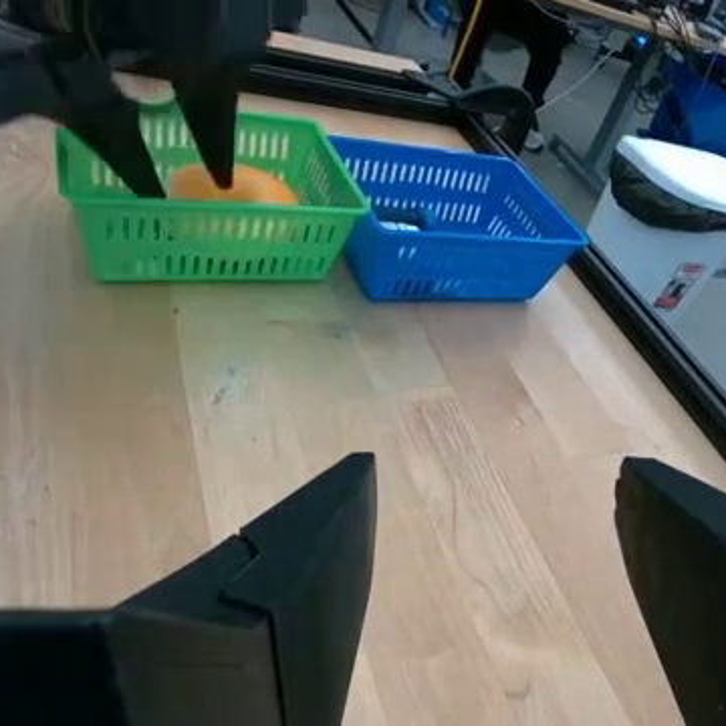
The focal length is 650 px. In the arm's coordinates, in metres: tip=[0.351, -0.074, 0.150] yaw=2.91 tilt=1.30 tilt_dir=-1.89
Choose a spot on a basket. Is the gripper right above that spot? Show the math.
Basket: pixel (206, 230)
Where the gripper would land: below the picture
Gap right in the picture ≈ -0.104 m
Gap up in the picture ≈ 0.235 m
Picture right, in the arm's axes = (cos(yaw), sin(yaw)) = (cos(2.91), sin(2.91)) = (-0.973, 0.230)
Picture up, in the arm's axes = (-sin(yaw), cos(yaw)) = (-0.230, -0.973)
Move = gap right × picture right + gap up × picture up = -0.104 × (-0.973, 0.230) + 0.235 × (-0.230, -0.973) = (0.047, -0.253) m
Target = tip + move = (0.351, -0.074) + (0.047, -0.253) = (0.398, -0.327) m
Distance to move = √(0.047² + (-0.253)²) = 0.257 m
Lined up (within 0.02 m)? 0.257 ≥ 0.02, so no
